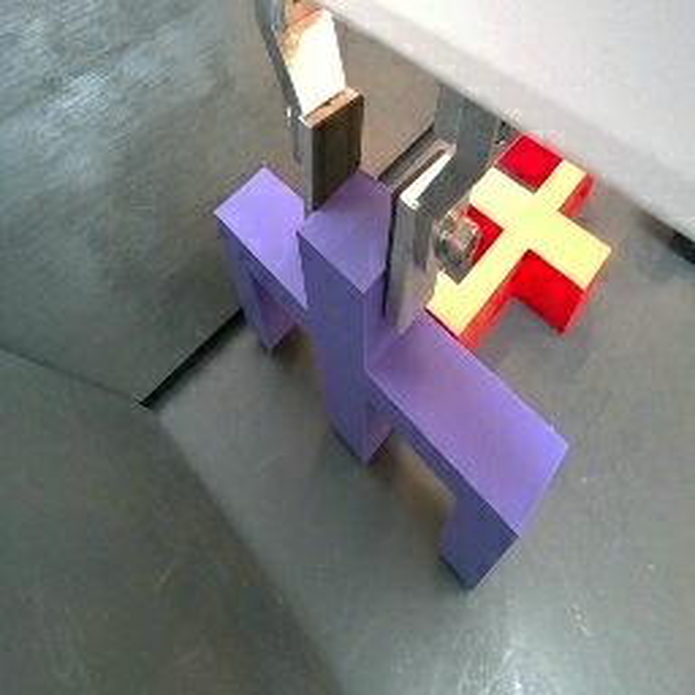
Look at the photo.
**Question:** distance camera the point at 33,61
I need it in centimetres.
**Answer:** 20.2 cm.

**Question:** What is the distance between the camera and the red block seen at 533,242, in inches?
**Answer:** 9.2 in.

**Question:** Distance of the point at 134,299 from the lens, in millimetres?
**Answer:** 224 mm.

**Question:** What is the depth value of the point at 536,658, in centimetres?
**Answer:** 17.5 cm.

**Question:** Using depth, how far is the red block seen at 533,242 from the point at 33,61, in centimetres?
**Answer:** 26.2 cm.

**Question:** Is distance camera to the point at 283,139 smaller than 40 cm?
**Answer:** Yes.

